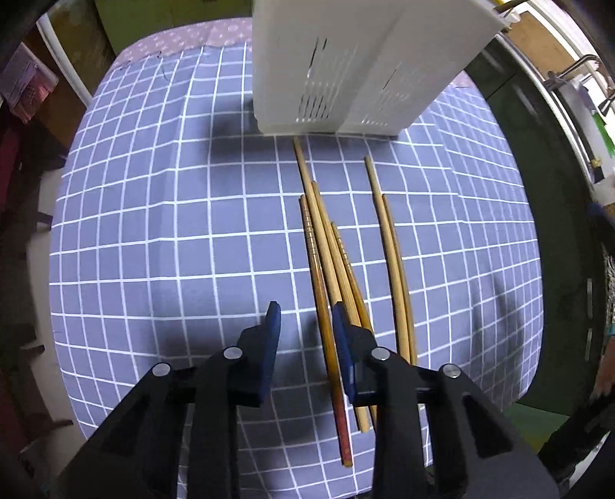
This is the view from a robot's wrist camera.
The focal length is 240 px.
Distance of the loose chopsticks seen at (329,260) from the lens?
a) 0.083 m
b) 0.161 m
b
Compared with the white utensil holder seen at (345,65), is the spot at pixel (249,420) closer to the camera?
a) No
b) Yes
a
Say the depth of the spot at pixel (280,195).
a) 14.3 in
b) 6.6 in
b
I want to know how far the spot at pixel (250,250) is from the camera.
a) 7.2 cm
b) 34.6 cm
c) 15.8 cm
c
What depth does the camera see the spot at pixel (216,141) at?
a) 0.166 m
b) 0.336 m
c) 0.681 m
a
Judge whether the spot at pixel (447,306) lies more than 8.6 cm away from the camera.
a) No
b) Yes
b
